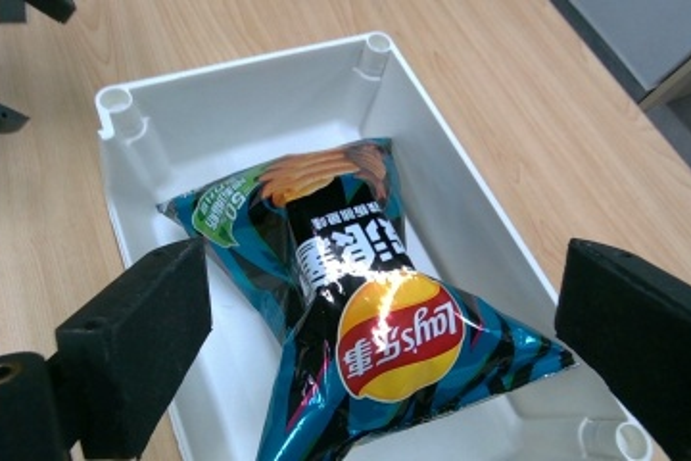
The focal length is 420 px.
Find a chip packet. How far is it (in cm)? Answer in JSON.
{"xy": [402, 350], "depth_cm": 17.2}
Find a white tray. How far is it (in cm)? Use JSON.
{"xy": [202, 121], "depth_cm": 28.0}
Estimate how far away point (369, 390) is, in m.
0.17
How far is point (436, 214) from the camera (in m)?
0.29
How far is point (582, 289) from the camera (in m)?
0.09
